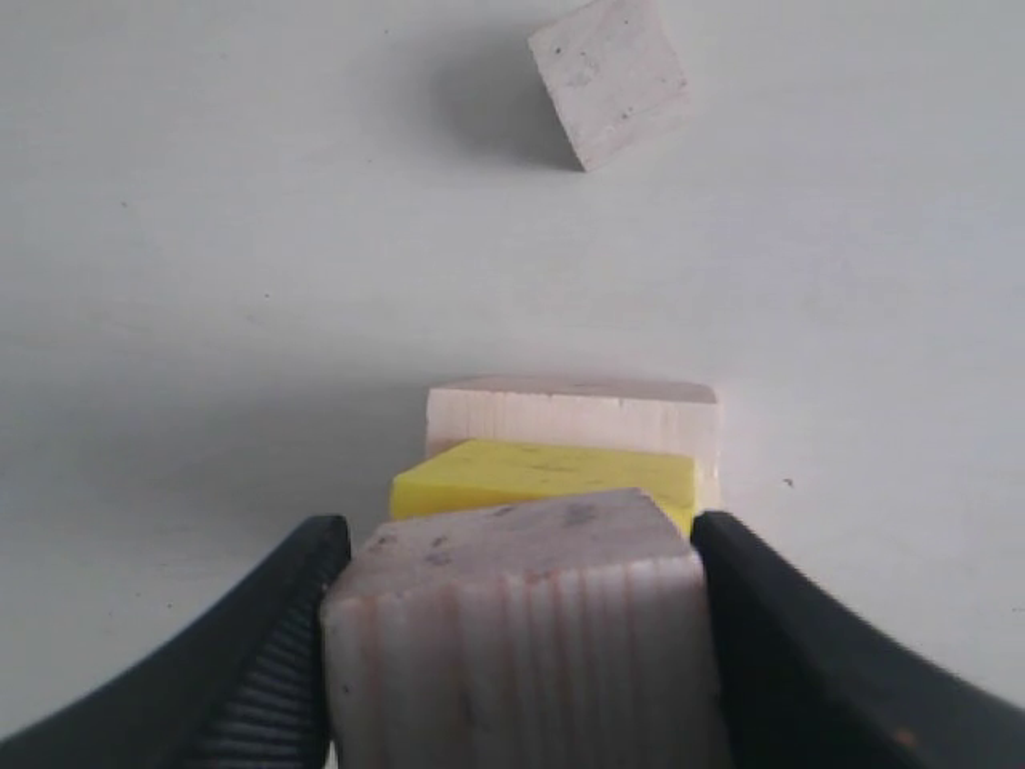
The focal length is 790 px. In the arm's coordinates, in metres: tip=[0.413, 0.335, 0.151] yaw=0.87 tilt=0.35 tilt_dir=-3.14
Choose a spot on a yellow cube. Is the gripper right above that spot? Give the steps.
Yellow cube: at (482, 473)
Spot straight below the gripper: (520, 574)
Gap right in the picture ~ -0.018 m
Gap up in the picture ~ 0.003 m
Picture right, in the arm's axes = (cos(yaw), sin(yaw)) = (cos(0.87), sin(0.87)) = (0.645, 0.764)
Picture up, in the arm's axes = (-sin(yaw), cos(yaw)) = (-0.764, 0.645)
Move = gap right * picture right + gap up * picture up = -0.018 * (0.645, 0.764) + 0.003 * (-0.764, 0.645) = (-0.014, -0.012) m
Goal = tip + move = (0.413, 0.335) + (-0.014, -0.012) = (0.399, 0.323) m
Distance to move = sqrt((-0.014)**2 + (-0.012)**2) = 0.018 m
Lined up (within 0.02 m)? 0.018 < 0.02, so yes
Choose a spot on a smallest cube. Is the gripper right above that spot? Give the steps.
Smallest cube: at (606, 60)
Spot straight below the gripper: (520, 574)
Gap right in the picture ~ -0.005 m (measured in the arm's xy plane; from this camera angle, the point appears right of the landing spot)
Gap up in the picture ~ 0.114 m
Picture right, in the arm's axes = (cos(yaw), sin(yaw)) = (cos(0.87), sin(0.87)) = (0.645, 0.764)
Picture up, in the arm's axes = (-sin(yaw), cos(yaw)) = (-0.764, 0.645)
Move = gap right * picture right + gap up * picture up = -0.005 * (0.645, 0.764) + 0.114 * (-0.764, 0.645) = (-0.090, 0.070) m
Goal = tip + move = (0.413, 0.335) + (-0.090, 0.070) = (0.323, 0.405) m
Distance to move = sqrt((-0.090)**2 + 0.070**2) = 0.114 m
Lined up (within 0.02 m)? 0.114 >= 0.02, so no
